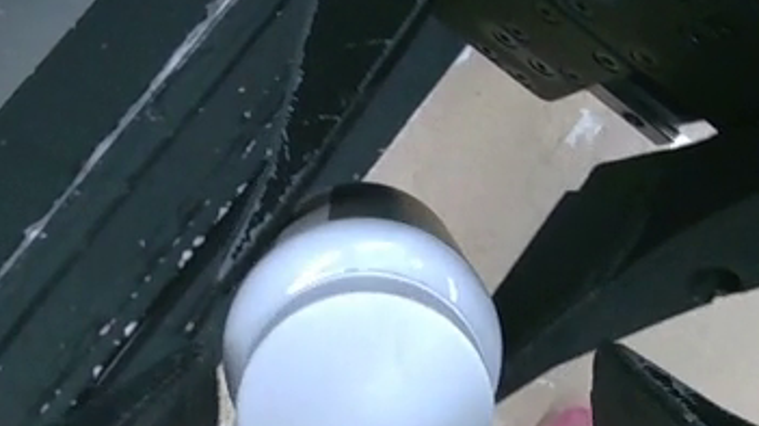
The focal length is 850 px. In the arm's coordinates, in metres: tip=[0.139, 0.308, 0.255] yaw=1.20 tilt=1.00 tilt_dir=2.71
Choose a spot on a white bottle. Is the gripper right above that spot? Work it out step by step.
White bottle: pixel (362, 327)
Spot straight below the gripper: (402, 362)
Gap right in the picture: about -0.008 m
Gap up in the picture: about 0.005 m
Picture right, in the arm's axes = (cos(yaw), sin(yaw)) = (cos(1.20), sin(1.20)) = (0.362, 0.932)
Picture up, in the arm's axes = (-sin(yaw), cos(yaw)) = (-0.932, 0.362)
Move = gap right * picture right + gap up * picture up = -0.008 * (0.362, 0.932) + 0.005 * (-0.932, 0.362) = (-0.008, -0.006) m
New position = tip + move = (0.139, 0.308) + (-0.008, -0.006) = (0.131, 0.302) m
Distance to move = sqrt((-0.008)^2 + (-0.006)^2) = 0.010 m
Lined up (within 0.02 m)? 0.010 < 0.02, so yes
